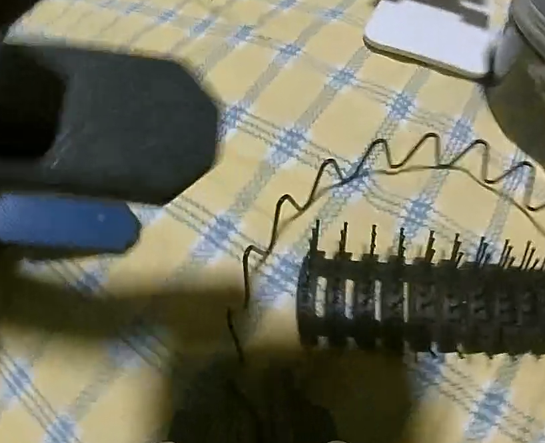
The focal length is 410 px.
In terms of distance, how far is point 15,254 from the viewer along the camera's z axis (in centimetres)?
15.0

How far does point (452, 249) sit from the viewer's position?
5.34 inches

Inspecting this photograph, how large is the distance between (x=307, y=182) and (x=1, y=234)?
0.373ft

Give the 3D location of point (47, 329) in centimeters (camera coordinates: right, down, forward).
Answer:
(-8.5, 3.9, 13.4)

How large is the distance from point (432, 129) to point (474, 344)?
89 mm

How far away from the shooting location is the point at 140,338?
130mm

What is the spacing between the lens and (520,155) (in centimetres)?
15.3

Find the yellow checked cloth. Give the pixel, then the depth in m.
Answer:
(258, 24), 0.201 m

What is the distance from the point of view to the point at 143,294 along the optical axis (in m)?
0.14

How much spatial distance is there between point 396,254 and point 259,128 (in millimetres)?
74

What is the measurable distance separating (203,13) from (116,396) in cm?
20.0

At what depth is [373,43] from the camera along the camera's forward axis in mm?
182

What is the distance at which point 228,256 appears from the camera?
142mm

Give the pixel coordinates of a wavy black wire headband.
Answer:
[425,164]

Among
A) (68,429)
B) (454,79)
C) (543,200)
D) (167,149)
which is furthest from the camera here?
(454,79)

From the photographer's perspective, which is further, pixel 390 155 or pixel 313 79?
pixel 313 79

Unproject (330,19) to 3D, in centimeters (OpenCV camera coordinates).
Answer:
(3.2, -10.9, 20.0)

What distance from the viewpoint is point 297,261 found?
0.14m

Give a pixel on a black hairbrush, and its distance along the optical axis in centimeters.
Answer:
[432,304], 12.4 centimeters

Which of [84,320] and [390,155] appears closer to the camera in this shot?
[84,320]
